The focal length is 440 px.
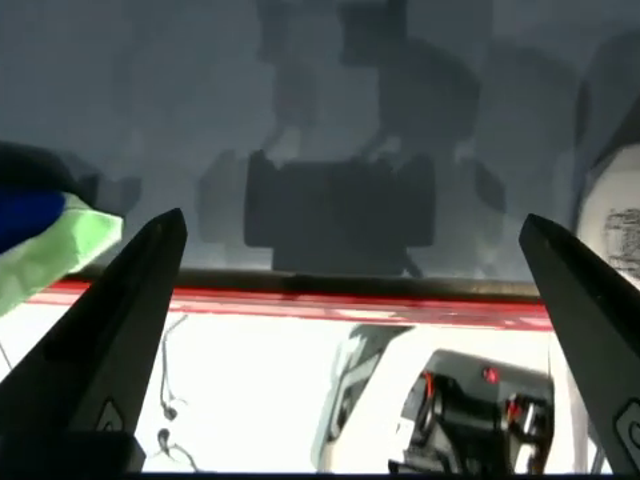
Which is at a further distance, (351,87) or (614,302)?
(351,87)

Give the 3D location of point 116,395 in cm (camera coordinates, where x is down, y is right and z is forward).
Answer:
(3.0, -3.9, 8.5)

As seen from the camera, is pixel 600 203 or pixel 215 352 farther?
pixel 215 352

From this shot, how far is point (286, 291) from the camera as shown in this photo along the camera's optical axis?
195mm

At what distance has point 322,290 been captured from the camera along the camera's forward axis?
194 mm

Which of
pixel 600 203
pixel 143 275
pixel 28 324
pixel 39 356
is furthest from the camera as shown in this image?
pixel 28 324

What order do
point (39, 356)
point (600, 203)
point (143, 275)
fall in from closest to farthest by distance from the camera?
point (39, 356) → point (143, 275) → point (600, 203)

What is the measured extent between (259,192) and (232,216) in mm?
15

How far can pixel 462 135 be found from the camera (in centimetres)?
17.8

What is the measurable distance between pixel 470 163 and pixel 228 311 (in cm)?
12.2

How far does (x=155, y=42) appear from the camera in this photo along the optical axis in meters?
0.18

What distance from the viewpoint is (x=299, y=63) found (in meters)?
0.18

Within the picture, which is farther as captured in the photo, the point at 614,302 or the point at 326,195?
the point at 326,195

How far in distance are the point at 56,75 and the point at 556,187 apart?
0.21 m

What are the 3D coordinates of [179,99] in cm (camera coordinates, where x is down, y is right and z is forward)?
(-5.8, -5.8, 18.4)

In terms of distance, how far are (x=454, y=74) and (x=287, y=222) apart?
9.0 centimetres

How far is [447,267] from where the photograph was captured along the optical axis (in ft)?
0.60

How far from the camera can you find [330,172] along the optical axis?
0.597 ft

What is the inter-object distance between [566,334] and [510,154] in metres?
0.09

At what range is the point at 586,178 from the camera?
0.580 ft

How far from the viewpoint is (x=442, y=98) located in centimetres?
17.8

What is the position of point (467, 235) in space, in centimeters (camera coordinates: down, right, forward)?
(-0.2, 6.1, 18.0)

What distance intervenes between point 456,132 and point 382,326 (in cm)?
9.0
